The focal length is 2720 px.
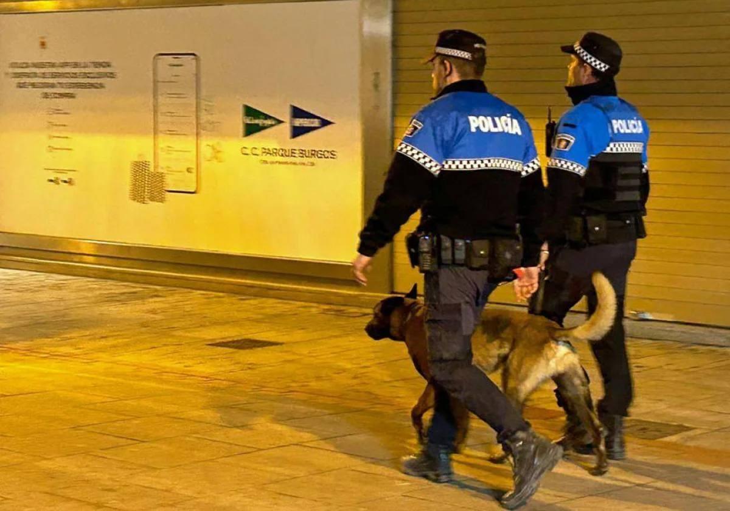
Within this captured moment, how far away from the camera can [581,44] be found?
45.0 ft

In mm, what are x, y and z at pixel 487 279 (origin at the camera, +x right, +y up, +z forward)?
(554, -109, 12266)

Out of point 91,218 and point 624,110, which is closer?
point 624,110

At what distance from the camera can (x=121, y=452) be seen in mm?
13750

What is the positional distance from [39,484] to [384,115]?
476 inches

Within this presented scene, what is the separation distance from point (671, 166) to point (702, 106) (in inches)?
25.2

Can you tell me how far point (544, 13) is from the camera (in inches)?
874

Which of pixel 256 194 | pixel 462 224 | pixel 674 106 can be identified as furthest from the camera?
pixel 256 194

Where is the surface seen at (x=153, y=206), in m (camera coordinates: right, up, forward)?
(-2.16, 0.50, 27.77)

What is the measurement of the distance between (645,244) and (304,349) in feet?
9.58

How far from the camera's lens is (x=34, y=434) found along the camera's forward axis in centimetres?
1454

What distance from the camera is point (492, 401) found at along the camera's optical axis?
11.8m

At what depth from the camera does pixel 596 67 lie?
13.6 meters

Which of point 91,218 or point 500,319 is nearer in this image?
point 500,319

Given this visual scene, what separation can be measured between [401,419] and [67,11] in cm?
1412

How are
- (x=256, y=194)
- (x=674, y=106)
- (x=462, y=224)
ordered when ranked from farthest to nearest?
(x=256, y=194) > (x=674, y=106) > (x=462, y=224)

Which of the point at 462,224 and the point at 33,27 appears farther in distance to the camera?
the point at 33,27

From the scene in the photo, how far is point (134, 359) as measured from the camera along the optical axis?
64.0ft

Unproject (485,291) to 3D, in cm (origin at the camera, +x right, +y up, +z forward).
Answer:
(55, -16, 1238)

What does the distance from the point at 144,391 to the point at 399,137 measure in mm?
7630

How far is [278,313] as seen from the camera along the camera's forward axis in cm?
2417

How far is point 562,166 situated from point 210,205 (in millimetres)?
13987

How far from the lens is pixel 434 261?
39.5 ft
